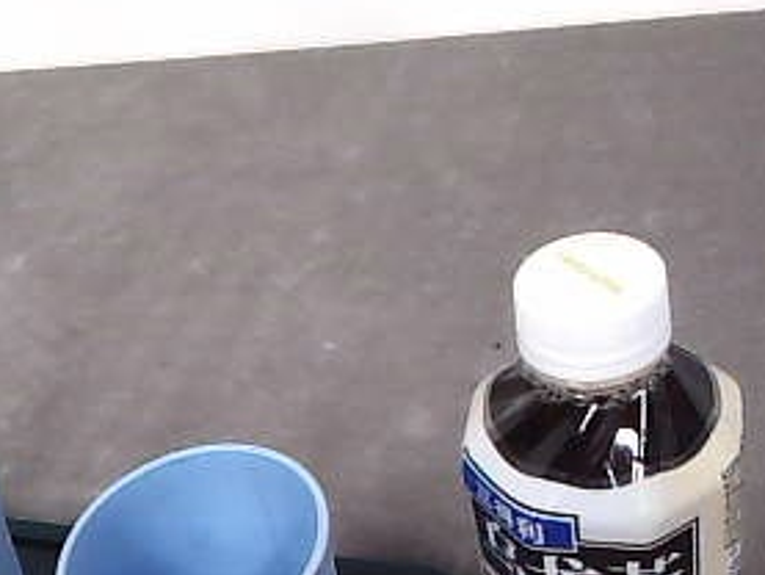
Query: Is the white cap at (592, 294) most distant from the right or left edge of the photo?
1: right 2: left
Result: 2
Query: Would a line sliding down from the top of the photo reach the bottle at (600, 446) before the white cap at (592, 294)?
1: no 2: yes
Result: 1
Query: Rotate this image 180 degrees: would the white cap at (592, 294) then appear higher than the bottle at (600, 446)?
1: no 2: yes
Result: 1
